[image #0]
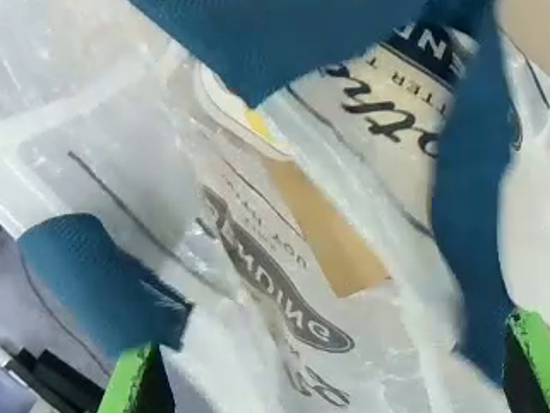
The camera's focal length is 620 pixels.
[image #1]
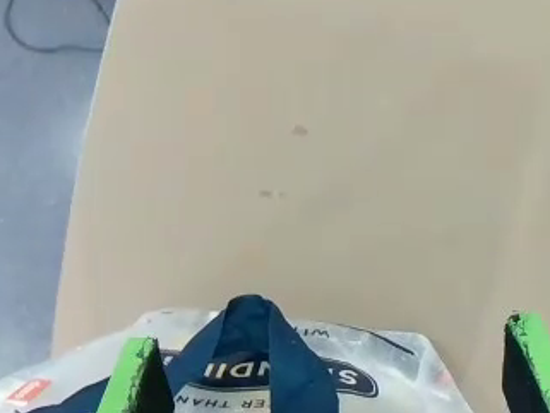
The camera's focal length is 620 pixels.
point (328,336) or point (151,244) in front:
Point (328,336)
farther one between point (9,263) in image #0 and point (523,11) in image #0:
Point (9,263) in image #0
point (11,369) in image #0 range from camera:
1.87 m
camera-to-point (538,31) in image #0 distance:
0.38 m
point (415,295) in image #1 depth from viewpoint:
0.49 m
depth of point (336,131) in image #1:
0.51 m
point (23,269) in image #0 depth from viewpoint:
1.75 m
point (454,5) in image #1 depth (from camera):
0.51 m
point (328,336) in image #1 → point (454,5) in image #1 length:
0.30 m
